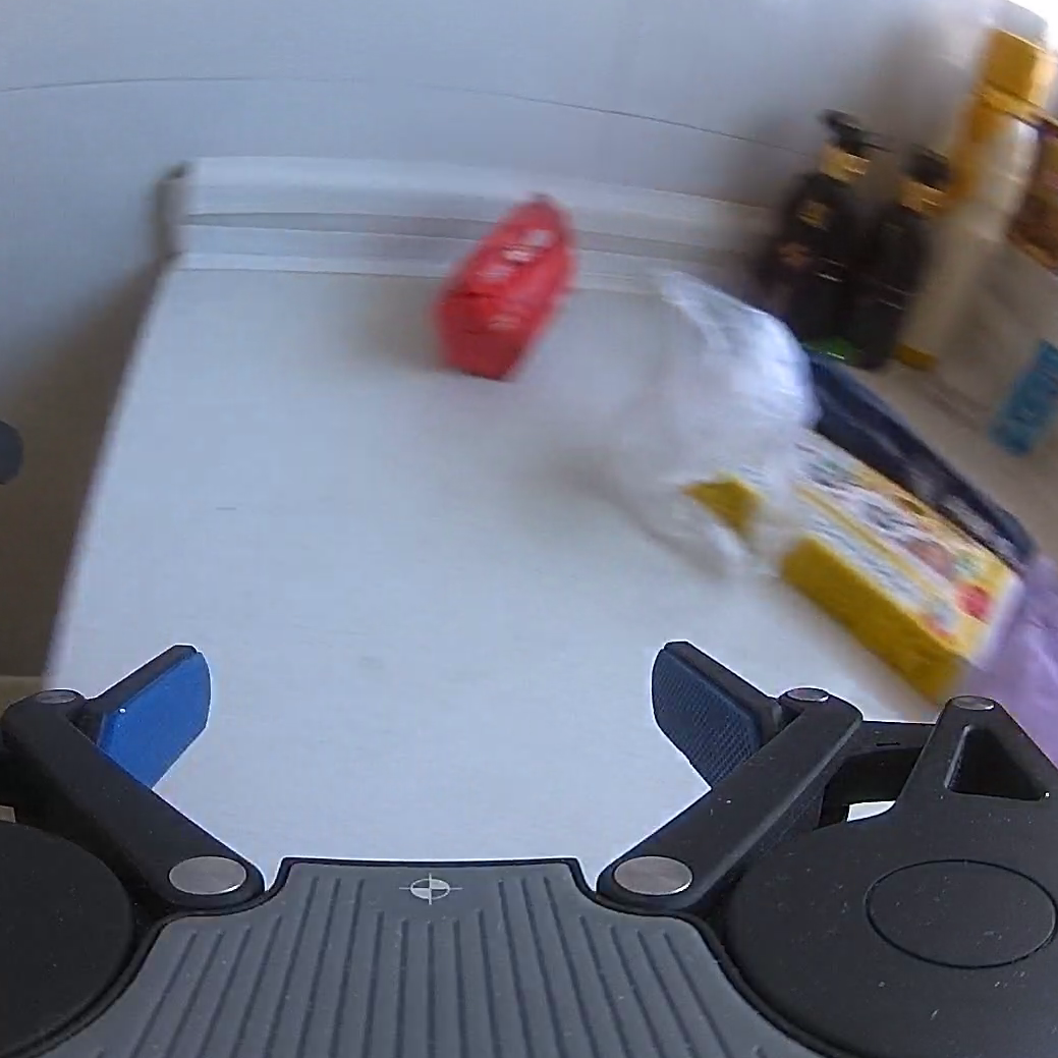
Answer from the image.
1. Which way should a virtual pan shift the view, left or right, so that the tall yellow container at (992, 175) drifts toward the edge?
left
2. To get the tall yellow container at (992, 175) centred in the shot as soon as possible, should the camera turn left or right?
right
